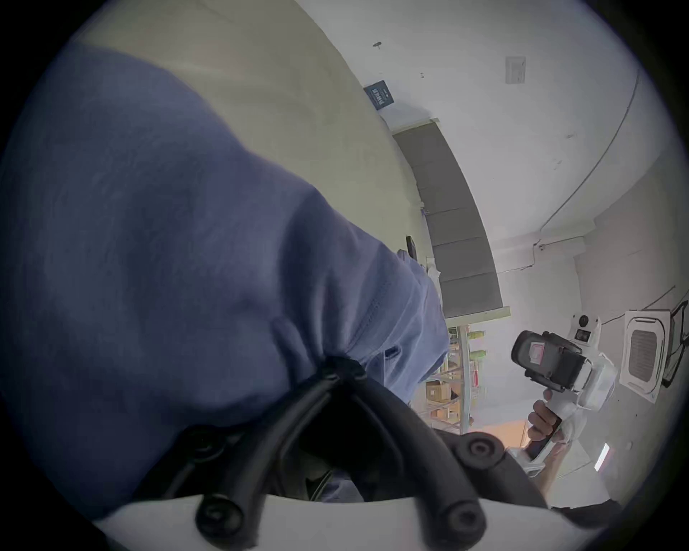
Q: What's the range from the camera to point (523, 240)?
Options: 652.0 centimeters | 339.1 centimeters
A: 339.1 centimeters
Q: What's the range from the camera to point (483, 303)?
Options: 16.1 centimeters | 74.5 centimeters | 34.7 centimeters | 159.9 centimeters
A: 74.5 centimeters
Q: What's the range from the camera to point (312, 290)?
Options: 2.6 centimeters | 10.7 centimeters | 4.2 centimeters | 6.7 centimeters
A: 10.7 centimeters
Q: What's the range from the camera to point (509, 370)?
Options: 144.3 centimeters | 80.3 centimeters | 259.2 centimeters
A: 259.2 centimeters
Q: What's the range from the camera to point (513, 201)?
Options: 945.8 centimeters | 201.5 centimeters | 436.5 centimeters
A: 201.5 centimeters
